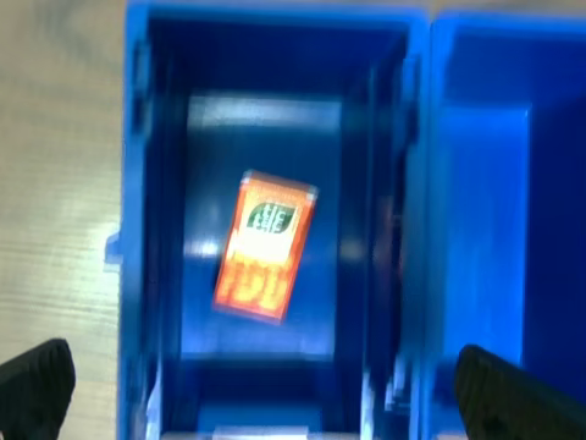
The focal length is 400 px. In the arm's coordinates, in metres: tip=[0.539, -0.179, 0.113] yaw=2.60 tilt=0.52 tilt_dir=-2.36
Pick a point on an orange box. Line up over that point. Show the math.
Orange box: at (276, 201)
Going straight down, the gripper lands at: (241, 304)
Offset right in the picture: about 0.016 m
Offset up in the picture: about 0.048 m
Picture right, in the arm's axes = (cos(yaw), sin(yaw)) = (cos(2.60), sin(2.60)) = (-0.857, 0.516)
Picture up, in the arm's axes = (-sin(yaw), cos(yaw)) = (-0.516, -0.857)
Move = offset right * picture right + offset up * picture up = 0.016 * (-0.857, 0.516) + 0.048 * (-0.516, -0.857) = (-0.038, -0.033) m
Target = tip + move = (0.539, -0.179) + (-0.038, -0.033) = (0.501, -0.212) m
Distance to move = sqrt((-0.038)^2 + (-0.033)^2) = 0.050 m
Lined up before the move (within 0.02 m)? 0.050 >= 0.02, so no
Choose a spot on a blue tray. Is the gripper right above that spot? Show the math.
Blue tray: at (457, 122)
Going straight down, the gripper lands at: (241, 304)
Offset right in the picture: about 0.115 m
Offset up in the picture: about 0.095 m
Picture right, in the arm's axes = (cos(yaw), sin(yaw)) = (cos(2.60), sin(2.60)) = (-0.857, 0.516)
Picture up, in the arm's axes = (-sin(yaw), cos(yaw)) = (-0.516, -0.857)
Move = offset right * picture right + offset up * picture up = 0.115 * (-0.857, 0.516) + 0.095 * (-0.516, -0.857) = (-0.148, -0.022) m
Target = tip + move = (0.539, -0.179) + (-0.148, -0.022) = (0.391, -0.201) m
Distance to move = sqrt((-0.148)^2 + (-0.022)^2) = 0.150 m
Lined up (within 0.02 m)? 0.150 >= 0.02, so no
